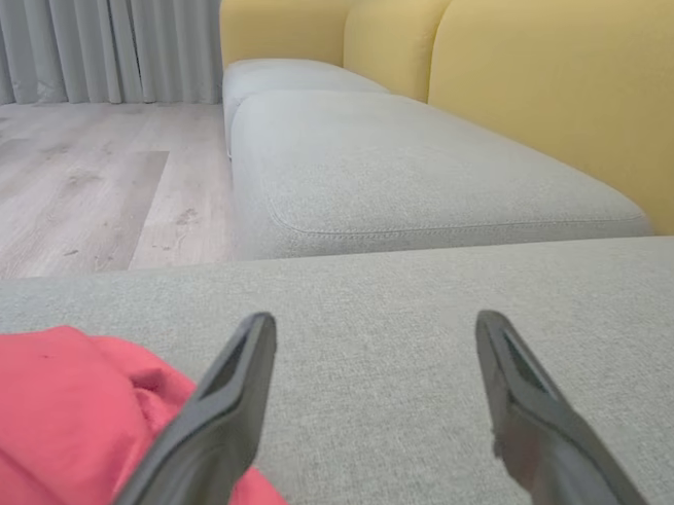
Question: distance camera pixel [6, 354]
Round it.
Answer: 0.20 metres

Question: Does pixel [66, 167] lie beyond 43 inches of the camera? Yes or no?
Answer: yes

